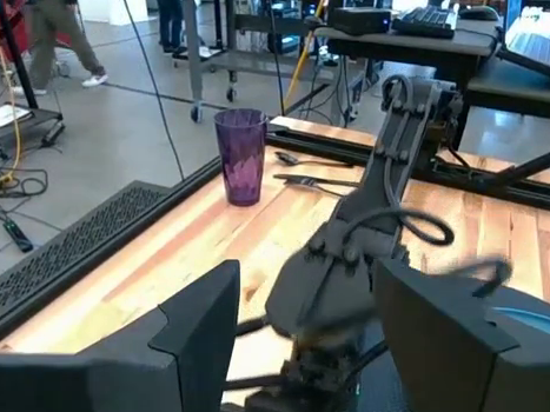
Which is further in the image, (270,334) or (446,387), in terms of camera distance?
(270,334)

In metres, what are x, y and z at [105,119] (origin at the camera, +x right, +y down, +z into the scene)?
(-1.414, -0.721, 3.171)

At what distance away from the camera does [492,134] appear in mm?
2833

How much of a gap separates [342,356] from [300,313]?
7.6 centimetres

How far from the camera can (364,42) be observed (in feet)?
3.383

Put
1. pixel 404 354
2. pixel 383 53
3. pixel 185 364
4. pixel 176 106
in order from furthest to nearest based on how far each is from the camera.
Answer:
pixel 176 106 > pixel 383 53 > pixel 404 354 > pixel 185 364

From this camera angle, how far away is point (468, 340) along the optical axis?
0.063m

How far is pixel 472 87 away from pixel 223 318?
1.035 m

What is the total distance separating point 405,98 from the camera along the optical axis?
39.5cm

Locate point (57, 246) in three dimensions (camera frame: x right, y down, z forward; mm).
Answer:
(-533, 99, 923)

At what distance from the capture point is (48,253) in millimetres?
902

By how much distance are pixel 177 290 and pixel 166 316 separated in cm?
48.0

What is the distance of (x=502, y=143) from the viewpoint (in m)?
2.715

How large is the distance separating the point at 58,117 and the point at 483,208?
3.099 m

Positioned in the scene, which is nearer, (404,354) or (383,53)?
(404,354)

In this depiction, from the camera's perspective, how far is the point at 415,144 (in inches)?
14.40

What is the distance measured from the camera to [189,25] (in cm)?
288.0

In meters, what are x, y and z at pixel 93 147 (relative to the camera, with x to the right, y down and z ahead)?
(-1.306, -0.419, 2.736)

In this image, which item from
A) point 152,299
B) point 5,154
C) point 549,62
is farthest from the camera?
point 5,154

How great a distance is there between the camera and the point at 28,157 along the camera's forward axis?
259.2 centimetres

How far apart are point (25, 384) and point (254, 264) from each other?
0.543 metres

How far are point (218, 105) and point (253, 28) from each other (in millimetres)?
734

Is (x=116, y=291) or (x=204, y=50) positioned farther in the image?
(x=204, y=50)
